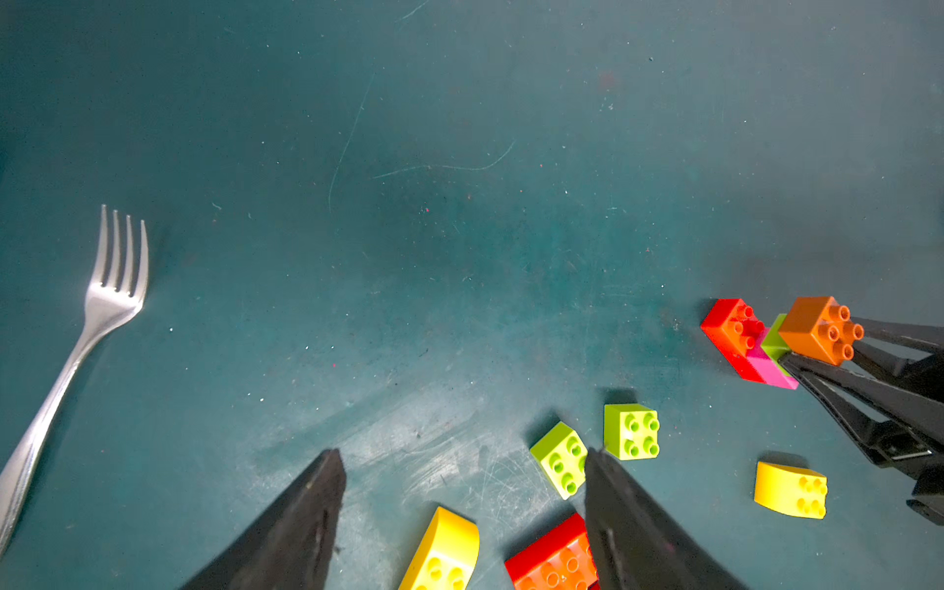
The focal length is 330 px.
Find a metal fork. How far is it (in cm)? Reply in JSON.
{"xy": [111, 297], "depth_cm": 18.2}
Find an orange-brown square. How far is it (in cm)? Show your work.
Position in the image: (820, 329)
Endpoints: (811, 357), (833, 298)
Size in the image = √((833 - 811)² + (357 - 298)²) = 63 px
Physical size ≈ 3.8 cm
Distance = focal length × physical size / size in the image = 330 × 3.8 / 63 = 19.9 cm
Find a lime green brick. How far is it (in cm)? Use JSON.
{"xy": [775, 341], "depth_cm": 23.8}
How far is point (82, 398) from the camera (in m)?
0.18
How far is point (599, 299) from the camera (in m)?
0.25
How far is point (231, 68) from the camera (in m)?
0.21
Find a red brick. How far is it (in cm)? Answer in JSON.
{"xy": [730, 326], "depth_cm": 25.5}
